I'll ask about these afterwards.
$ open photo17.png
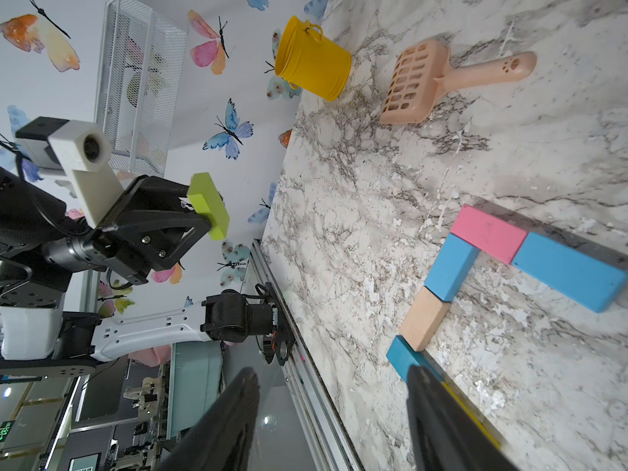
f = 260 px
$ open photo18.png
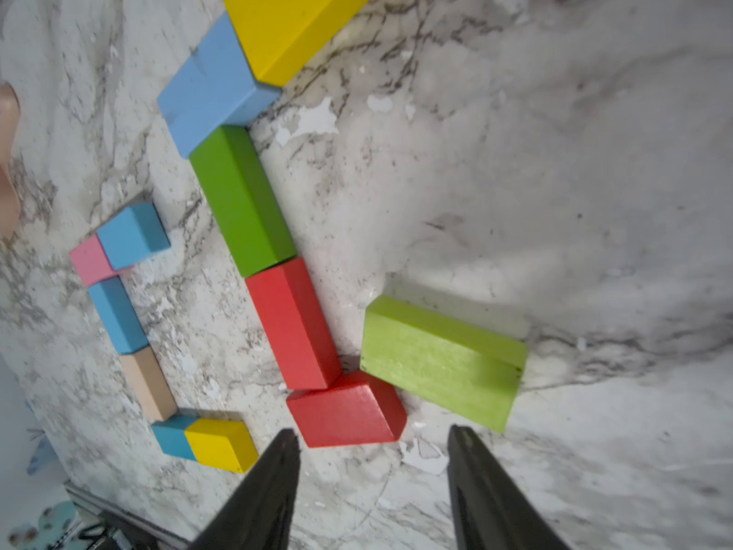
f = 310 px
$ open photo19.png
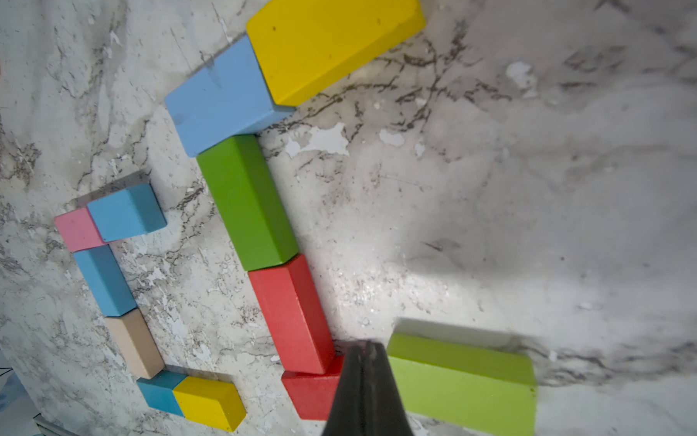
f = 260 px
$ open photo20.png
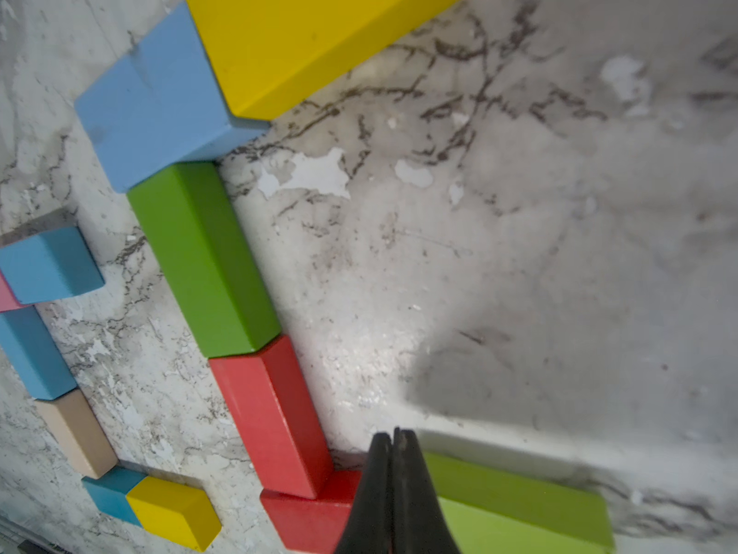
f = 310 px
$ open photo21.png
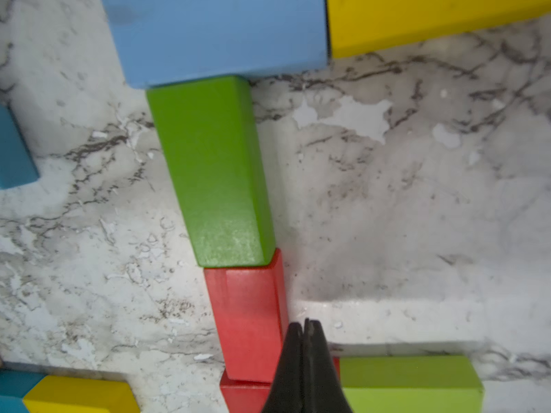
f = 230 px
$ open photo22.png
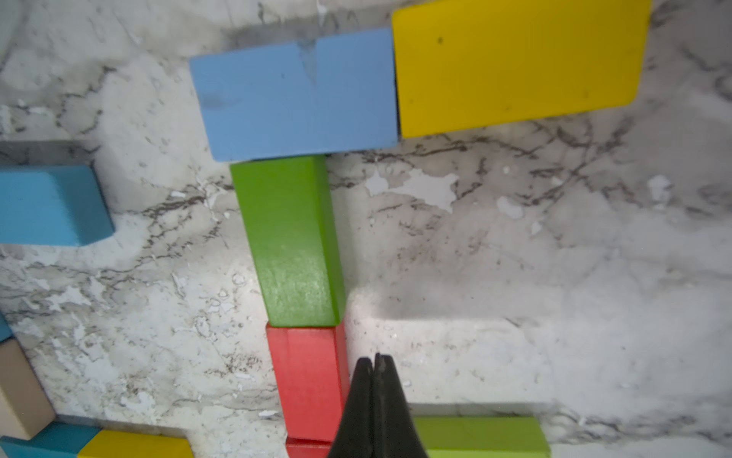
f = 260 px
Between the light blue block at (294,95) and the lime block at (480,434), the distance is 15.0 centimeters.
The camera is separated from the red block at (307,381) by 11.0 centimeters.
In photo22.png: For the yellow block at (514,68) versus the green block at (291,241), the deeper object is the green block.
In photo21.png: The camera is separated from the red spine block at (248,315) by 9.8 centimeters.
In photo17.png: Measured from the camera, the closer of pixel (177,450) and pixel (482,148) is pixel (177,450).
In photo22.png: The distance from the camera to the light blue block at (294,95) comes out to 7.5 centimeters.
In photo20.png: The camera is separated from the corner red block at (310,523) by 13.0 centimeters.
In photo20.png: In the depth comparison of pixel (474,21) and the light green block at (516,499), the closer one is pixel (474,21).
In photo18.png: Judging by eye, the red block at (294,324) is 14.7 centimeters from the camera.
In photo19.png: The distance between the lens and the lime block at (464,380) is 10.7 centimeters.
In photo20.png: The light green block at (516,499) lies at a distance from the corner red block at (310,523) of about 8.5 centimeters.
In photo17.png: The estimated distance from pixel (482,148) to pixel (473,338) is 17.0 centimeters.
